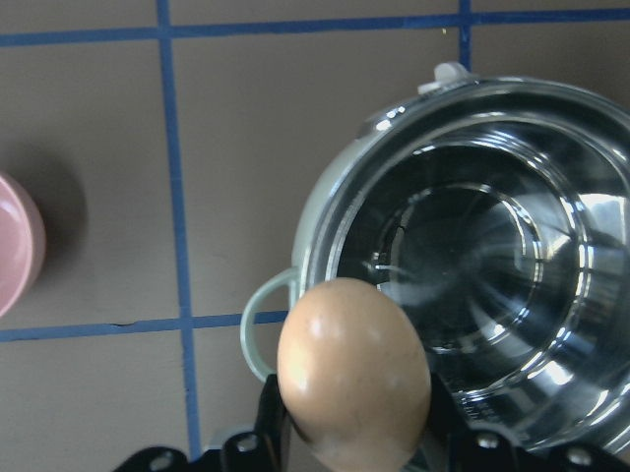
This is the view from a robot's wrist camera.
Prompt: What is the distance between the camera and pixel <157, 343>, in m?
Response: 0.392

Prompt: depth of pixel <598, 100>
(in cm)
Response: 25.1

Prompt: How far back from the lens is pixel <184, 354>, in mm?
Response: 394

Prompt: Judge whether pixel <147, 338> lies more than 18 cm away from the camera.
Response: yes

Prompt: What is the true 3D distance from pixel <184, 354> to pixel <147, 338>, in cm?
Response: 3.5

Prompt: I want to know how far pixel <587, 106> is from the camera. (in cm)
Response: 25.4

